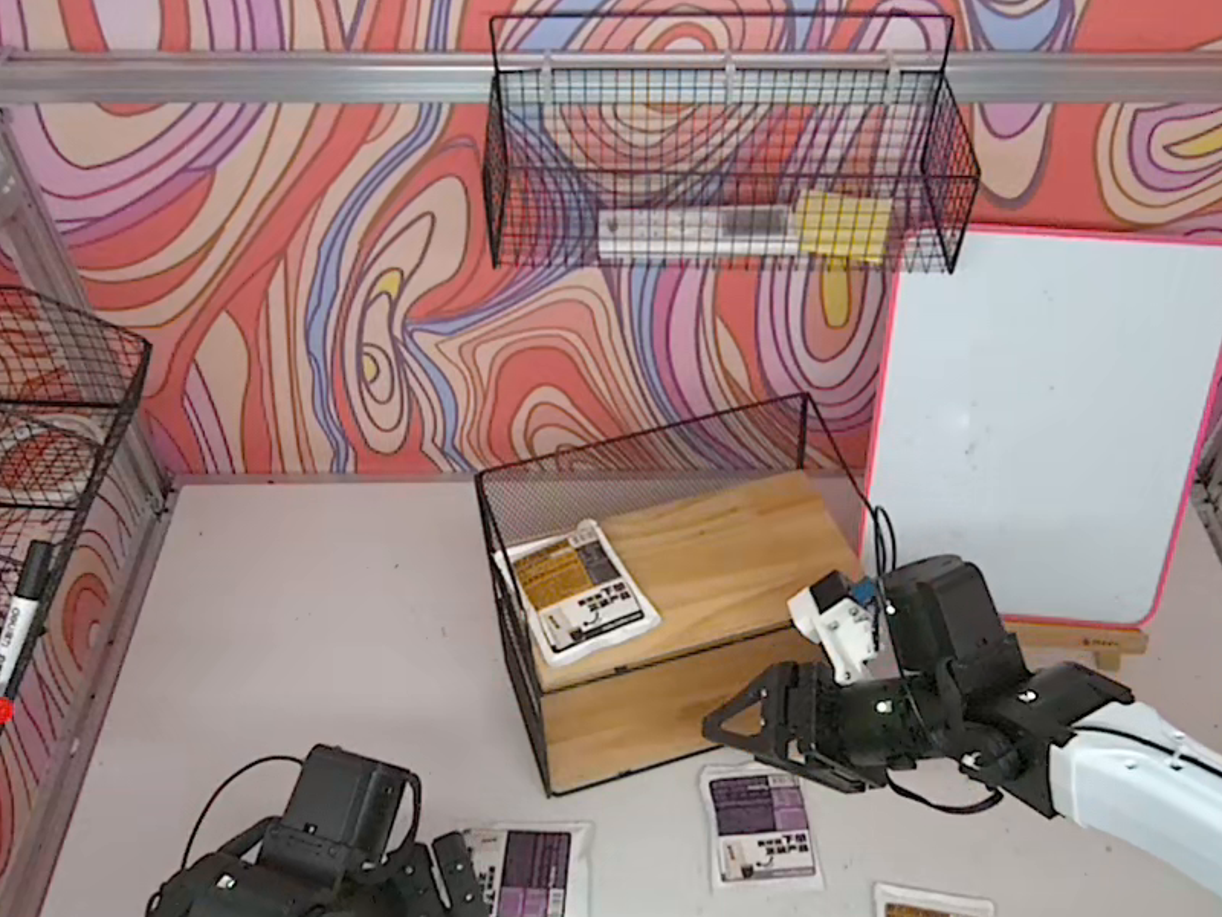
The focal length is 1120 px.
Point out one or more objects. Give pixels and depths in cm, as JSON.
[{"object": "yellow sponge in basket", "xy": [868, 223], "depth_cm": 92.6}, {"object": "white eraser in basket", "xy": [730, 228], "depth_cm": 84.1}]
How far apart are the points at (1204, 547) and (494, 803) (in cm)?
78.5
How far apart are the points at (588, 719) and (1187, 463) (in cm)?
56.9
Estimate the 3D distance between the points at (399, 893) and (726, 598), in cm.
35.1
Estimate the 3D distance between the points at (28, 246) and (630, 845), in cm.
76.1
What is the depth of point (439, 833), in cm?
76.9
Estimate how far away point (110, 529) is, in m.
1.199
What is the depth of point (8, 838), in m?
0.995
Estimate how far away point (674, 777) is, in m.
0.996
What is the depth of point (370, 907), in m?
0.677
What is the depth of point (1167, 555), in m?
1.009
